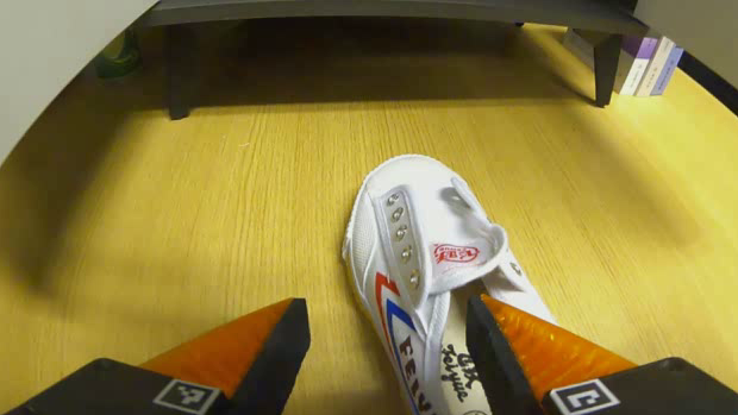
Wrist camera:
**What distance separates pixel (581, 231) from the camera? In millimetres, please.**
275 millimetres

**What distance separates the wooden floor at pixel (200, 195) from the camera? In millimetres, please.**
284 millimetres

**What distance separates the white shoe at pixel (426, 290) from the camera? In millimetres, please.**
165 millimetres

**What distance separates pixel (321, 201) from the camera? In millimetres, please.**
289 millimetres

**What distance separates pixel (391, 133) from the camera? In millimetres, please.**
341 millimetres

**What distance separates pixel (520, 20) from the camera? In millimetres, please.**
263 millimetres

